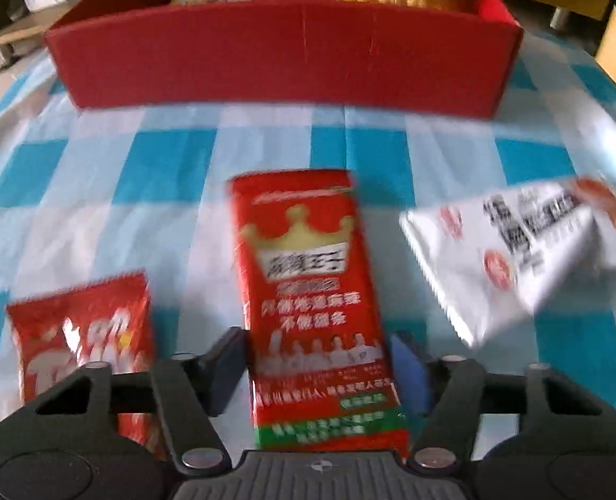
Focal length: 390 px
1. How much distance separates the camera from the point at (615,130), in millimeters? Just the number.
201
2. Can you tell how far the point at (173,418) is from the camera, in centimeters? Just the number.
7.3
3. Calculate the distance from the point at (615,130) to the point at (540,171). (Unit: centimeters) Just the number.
8.2
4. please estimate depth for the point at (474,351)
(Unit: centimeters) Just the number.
15.9
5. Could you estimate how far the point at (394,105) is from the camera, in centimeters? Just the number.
21.7
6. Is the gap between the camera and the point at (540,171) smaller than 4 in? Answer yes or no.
No
